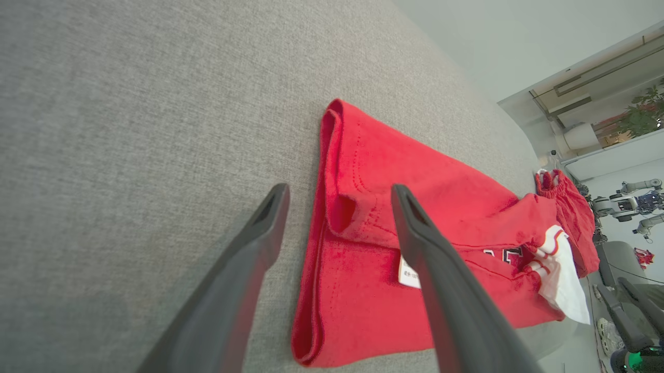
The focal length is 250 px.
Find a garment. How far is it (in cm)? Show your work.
Position in the image: (556, 188)
Edges: (550, 172), (597, 269)
Size in pixels = sqrt((597 - 550)^2 + (269 - 172)^2) = 108 px
Actual size ≈ 18.8 cm
Distance = focal length * actual size / size in pixels = 250 * 18.8 / 108 = 43.5 cm
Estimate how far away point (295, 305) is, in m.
0.127
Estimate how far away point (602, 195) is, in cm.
266.0
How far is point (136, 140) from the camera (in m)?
0.100
